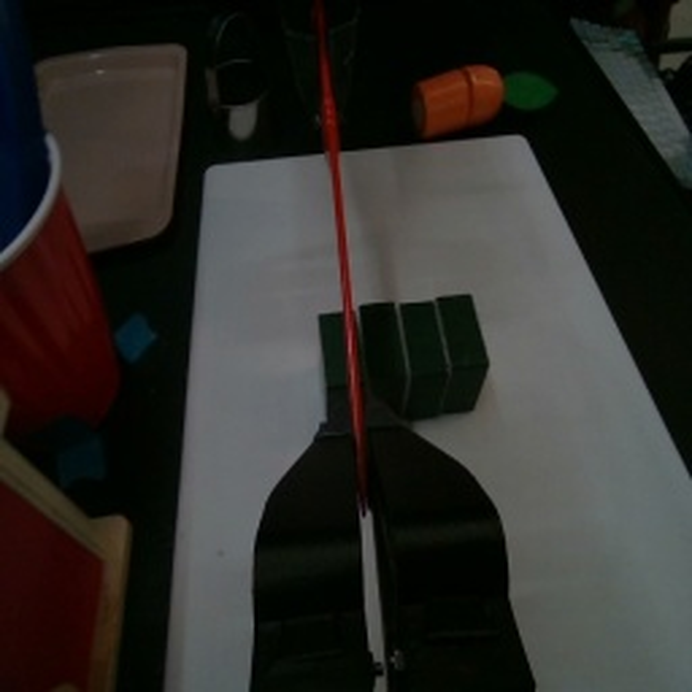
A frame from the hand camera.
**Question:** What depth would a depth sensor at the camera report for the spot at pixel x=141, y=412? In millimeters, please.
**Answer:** about 242 mm

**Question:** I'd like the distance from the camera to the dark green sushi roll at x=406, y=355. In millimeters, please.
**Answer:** about 213 mm

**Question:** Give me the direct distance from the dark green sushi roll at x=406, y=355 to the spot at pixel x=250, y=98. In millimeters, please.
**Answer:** about 243 mm

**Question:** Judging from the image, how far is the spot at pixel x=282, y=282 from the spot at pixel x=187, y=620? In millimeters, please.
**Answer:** about 160 mm

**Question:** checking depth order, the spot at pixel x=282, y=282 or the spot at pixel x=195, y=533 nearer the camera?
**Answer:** the spot at pixel x=195, y=533

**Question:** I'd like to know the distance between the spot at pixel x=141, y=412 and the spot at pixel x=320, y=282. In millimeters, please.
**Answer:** about 125 mm

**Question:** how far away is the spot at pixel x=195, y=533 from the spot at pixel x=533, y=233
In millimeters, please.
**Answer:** about 265 mm

